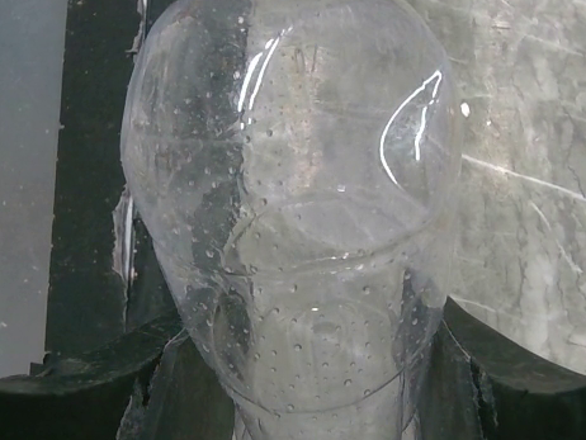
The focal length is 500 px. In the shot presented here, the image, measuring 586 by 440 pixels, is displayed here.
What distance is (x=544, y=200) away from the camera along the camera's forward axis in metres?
0.261

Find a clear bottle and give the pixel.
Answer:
(297, 209)

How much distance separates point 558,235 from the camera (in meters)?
0.257

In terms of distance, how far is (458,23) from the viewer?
0.926ft

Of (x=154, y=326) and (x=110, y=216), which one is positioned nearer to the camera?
(x=154, y=326)

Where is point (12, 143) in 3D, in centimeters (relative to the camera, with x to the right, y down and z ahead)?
(-18.0, -4.9, 33.9)

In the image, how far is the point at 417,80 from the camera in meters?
0.286

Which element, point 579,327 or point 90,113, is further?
point 90,113

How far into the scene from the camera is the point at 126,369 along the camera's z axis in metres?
0.079

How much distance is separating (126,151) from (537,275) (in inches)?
9.86

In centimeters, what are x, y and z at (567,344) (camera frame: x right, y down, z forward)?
(14.6, 6.6, 25.0)

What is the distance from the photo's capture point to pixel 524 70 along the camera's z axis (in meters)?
0.270

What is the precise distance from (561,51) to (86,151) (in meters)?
0.290

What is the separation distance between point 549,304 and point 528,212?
0.051 meters

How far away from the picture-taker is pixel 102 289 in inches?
12.25

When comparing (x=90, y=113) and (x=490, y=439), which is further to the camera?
(x=90, y=113)

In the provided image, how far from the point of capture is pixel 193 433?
9.4cm

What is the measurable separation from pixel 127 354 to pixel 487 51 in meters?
0.264
